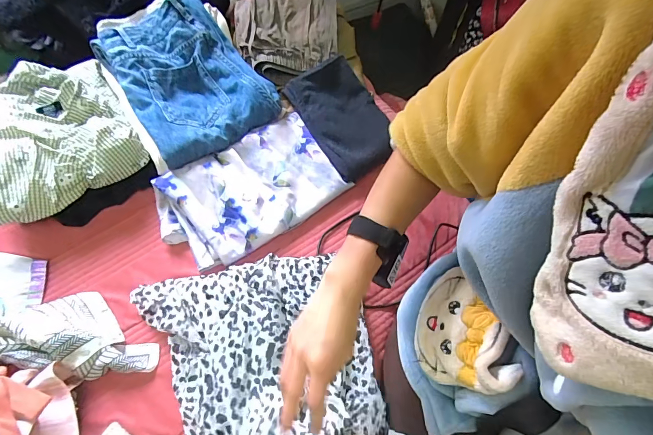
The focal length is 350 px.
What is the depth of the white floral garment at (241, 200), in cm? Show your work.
Opposite edges: (161, 238), (327, 156)
True span ~ 33.9 cm
Apparent span = sqrt((327 - 161)**2 + (238 - 156)**2) = 185 px
Depth = focal length * true span / apparent span = 350 * 33.9 / 185 = 64.1 cm
